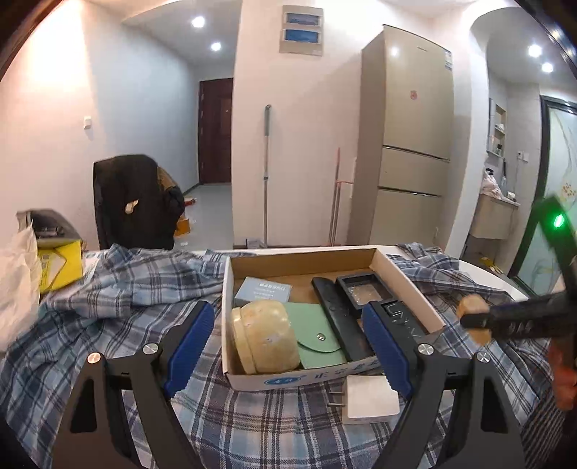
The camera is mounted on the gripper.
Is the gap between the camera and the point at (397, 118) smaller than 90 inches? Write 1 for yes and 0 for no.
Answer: 1
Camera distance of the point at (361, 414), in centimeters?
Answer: About 13.5 centimeters.
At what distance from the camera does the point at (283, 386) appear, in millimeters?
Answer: About 174 millimeters.
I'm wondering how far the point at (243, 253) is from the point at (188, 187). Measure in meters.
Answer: About 3.744 meters.
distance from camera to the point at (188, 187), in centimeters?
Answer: About 357.6 centimeters.
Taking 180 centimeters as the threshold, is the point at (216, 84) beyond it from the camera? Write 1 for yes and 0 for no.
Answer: 1
